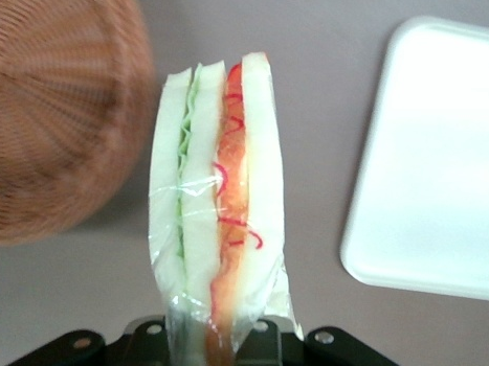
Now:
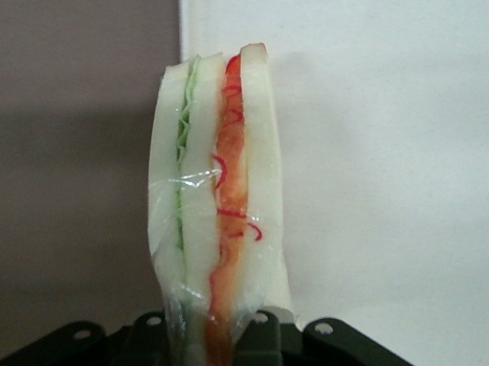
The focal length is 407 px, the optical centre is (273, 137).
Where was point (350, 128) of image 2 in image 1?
[458, 137]
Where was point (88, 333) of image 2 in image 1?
on the gripper
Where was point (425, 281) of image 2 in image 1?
[477, 227]
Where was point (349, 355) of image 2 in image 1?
on the gripper
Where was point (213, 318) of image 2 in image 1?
moved
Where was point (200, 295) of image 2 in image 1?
moved
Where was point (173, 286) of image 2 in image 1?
moved
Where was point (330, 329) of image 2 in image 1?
on the gripper
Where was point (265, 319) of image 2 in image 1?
on the gripper
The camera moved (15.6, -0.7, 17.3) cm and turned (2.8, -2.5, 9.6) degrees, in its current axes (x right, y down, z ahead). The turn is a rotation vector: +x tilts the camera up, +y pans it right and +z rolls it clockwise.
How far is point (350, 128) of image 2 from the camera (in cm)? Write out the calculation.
Same point in image 1: (458, 137)
Lens distortion: small
Without the rotation = (458, 137) rotated by (-2.8, 2.5, -9.6) degrees = (479, 124)
Parallax in x = 479 - 350 = 129 px
Pixels from centre = 479 - 273 = 206 px
Depth = (focal length · move right - pixels from centre · move ahead) / parallax = (407 · 15.6 - 206 · 17.3) / 129 = (6349.2 - 3563.8) / 129 = 2785.4 / 129 = 21.6 cm
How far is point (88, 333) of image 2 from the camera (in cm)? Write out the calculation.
Same point in image 1: it moves with the camera, so can't triangulate
Depth ≈ 11.0 cm
